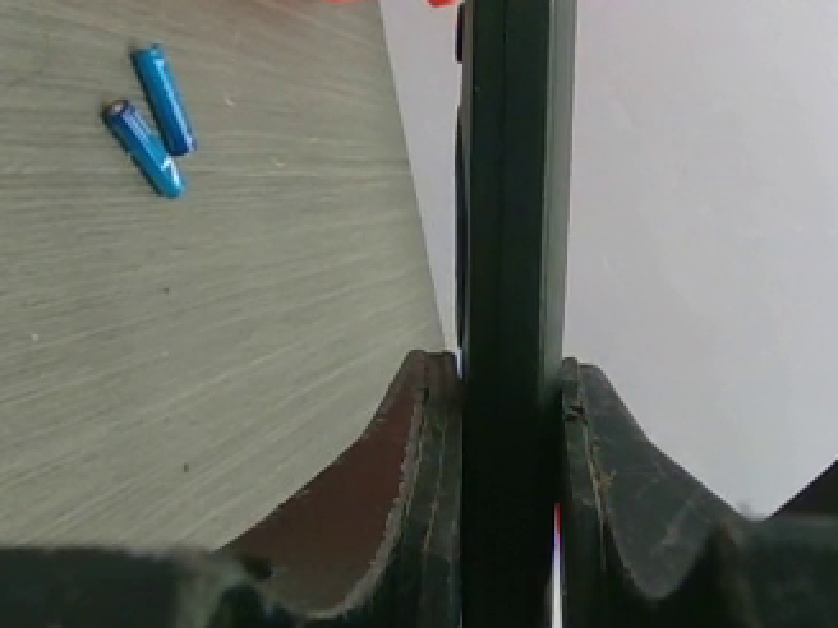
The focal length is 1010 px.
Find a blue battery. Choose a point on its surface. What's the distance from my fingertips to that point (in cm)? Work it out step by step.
Where the fingertips would meet: pixel (511, 386), depth ≈ 14.9 cm
Blue battery: pixel (154, 67), depth ≈ 37.5 cm
Ahead = object depth - fingertip depth = 37.5 - 14.9 = 22.6 cm
Right of the fingertips ≈ -13.9 cm
Down from the fingertips ≈ -9.2 cm
Straight-line distance = √(ahead² + right² + down²) = √(22.6² + (-13.9)² + (-9.2)²) = 28.1 cm
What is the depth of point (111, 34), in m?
0.36
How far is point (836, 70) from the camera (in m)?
0.72
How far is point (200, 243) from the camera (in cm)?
40.1
